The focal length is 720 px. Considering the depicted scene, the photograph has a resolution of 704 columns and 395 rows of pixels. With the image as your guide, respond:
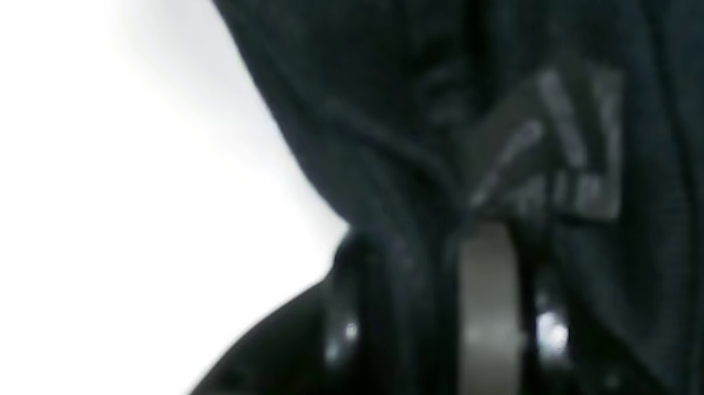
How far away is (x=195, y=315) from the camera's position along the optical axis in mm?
128

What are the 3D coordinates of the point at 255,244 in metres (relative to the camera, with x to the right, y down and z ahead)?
(-0.016, 0.008, 0.125)

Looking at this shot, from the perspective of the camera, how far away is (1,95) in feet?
0.419

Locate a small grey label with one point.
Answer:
(556, 146)

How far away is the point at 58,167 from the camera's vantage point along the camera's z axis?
5.01 inches

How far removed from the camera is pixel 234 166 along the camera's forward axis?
4.82 inches

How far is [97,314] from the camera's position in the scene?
0.426 ft

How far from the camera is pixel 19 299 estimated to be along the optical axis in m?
0.132

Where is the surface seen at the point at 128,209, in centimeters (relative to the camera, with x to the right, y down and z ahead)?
(-3.7, 0.2, 12.6)

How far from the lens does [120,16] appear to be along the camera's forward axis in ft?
0.403

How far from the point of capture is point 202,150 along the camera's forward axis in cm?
12.3
